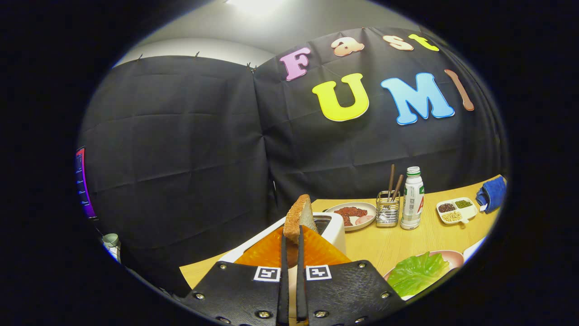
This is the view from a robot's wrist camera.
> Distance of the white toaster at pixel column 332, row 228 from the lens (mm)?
191 millimeters
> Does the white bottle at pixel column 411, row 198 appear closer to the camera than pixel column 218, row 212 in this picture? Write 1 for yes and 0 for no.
1
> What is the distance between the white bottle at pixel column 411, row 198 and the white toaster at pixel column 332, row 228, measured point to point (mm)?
276 millimeters
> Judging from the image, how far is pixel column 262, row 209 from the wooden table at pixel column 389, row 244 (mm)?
889 millimeters
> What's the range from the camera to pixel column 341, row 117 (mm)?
748 millimeters
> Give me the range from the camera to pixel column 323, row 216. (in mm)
241 millimeters
